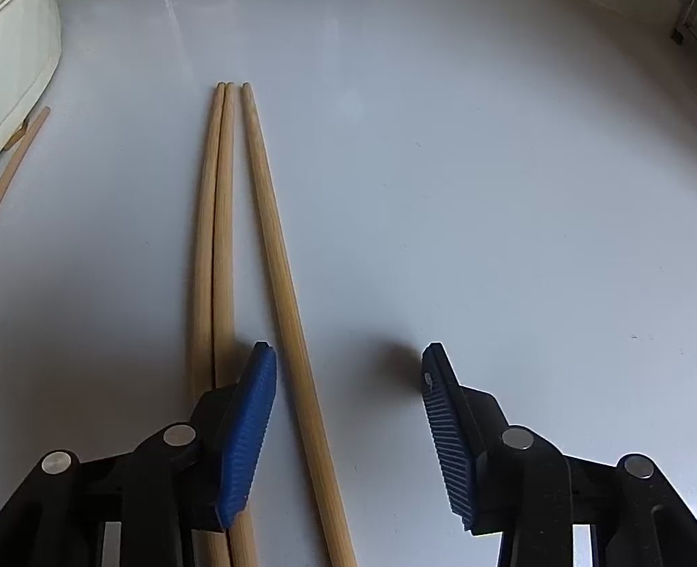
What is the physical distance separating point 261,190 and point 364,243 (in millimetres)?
45

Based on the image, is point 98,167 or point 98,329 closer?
point 98,329

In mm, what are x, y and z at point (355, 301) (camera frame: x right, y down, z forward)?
(2, 6, 139)

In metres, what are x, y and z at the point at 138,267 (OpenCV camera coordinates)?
(-0.079, -0.005, 0.145)

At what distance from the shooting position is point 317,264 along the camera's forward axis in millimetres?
146

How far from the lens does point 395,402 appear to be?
124 mm

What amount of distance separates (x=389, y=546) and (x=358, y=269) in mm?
91

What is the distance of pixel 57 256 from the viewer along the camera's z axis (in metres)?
0.147

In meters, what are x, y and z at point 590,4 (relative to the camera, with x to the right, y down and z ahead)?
(0.215, -0.241, 0.261)

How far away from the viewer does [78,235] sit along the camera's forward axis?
0.151 meters

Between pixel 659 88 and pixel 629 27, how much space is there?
0.096 m

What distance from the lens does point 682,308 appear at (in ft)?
0.446

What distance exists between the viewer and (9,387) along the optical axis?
121mm

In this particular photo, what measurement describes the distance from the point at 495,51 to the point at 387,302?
17.6cm

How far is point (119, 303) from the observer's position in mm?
138

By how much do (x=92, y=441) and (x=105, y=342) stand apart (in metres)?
0.036

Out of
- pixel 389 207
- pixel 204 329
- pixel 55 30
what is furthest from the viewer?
pixel 55 30

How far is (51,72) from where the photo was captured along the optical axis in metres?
0.195

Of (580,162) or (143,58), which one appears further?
(143,58)

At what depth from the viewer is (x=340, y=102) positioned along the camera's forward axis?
0.605 ft

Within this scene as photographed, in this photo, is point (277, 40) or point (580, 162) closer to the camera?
point (580, 162)

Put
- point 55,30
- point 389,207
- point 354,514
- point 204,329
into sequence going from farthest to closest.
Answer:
point 55,30, point 389,207, point 204,329, point 354,514

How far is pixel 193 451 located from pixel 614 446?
0.424 feet
